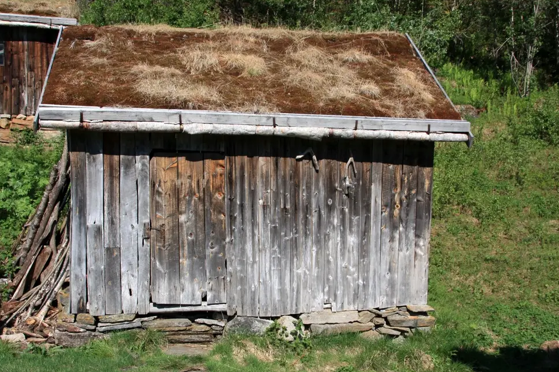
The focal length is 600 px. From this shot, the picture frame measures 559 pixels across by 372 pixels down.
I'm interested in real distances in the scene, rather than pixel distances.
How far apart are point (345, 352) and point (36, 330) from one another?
4.30m

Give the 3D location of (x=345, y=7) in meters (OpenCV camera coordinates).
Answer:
(2.40, -6.55, 22.33)

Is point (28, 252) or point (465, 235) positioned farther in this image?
point (465, 235)

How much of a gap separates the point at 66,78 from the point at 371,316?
17.9 ft

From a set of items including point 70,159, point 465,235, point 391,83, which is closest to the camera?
point 70,159

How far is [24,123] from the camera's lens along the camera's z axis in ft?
51.1

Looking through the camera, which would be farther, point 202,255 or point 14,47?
point 14,47

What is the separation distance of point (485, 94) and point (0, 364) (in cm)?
1708

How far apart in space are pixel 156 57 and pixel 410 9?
15.0m

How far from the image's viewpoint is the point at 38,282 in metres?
9.36

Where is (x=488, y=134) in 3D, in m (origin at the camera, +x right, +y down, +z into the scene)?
(6.03, -1.50, 17.59)

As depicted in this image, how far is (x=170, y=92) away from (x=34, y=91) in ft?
30.1

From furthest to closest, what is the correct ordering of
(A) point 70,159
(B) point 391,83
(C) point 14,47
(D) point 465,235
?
(C) point 14,47 > (D) point 465,235 > (B) point 391,83 > (A) point 70,159

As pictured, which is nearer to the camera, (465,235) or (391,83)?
(391,83)

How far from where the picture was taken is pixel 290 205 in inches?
328

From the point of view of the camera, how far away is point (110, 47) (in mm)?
9584

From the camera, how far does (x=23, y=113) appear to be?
51.2ft

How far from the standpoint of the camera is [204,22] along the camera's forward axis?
18.7 metres

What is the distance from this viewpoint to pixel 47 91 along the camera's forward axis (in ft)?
25.6

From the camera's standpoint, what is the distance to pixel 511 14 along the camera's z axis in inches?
856

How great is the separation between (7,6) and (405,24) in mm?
12204

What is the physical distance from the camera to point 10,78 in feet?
50.7

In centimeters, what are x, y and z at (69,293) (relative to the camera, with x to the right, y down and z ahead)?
(-286, 147, 812)
